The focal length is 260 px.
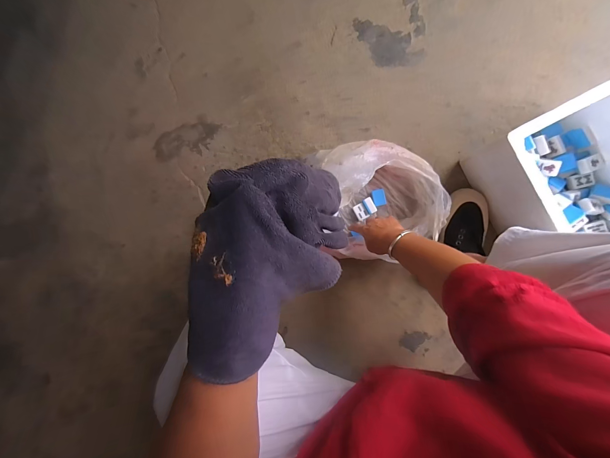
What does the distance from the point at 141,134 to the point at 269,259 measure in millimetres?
800

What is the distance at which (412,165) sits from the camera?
54.8cm

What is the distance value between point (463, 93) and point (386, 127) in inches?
7.41

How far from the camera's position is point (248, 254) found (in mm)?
148

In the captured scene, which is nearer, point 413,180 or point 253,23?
point 413,180

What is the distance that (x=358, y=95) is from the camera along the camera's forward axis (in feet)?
2.196

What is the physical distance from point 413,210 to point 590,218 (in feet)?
1.120

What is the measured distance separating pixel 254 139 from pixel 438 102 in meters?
0.473

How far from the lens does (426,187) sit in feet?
1.985

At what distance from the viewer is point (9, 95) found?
0.817m

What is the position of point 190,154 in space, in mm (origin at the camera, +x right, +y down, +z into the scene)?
(-326, -212, 748)

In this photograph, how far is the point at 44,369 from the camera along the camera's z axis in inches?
31.66

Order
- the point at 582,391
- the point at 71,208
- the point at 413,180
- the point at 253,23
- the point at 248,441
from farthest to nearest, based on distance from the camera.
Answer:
the point at 71,208, the point at 253,23, the point at 413,180, the point at 248,441, the point at 582,391

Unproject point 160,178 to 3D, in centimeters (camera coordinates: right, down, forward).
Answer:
(-43.1, -15.1, 78.8)

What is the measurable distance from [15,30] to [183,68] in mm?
593

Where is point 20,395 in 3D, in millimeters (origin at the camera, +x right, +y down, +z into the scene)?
(-831, 487, 770)

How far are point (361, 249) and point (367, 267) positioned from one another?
3.50 inches

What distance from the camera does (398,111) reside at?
666mm

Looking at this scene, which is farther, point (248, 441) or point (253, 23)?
point (253, 23)

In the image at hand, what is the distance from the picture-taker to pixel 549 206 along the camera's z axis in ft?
1.431

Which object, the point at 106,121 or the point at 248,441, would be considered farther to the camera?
the point at 106,121

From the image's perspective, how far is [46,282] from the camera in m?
0.776

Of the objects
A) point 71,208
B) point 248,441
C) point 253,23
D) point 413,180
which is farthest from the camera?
point 71,208
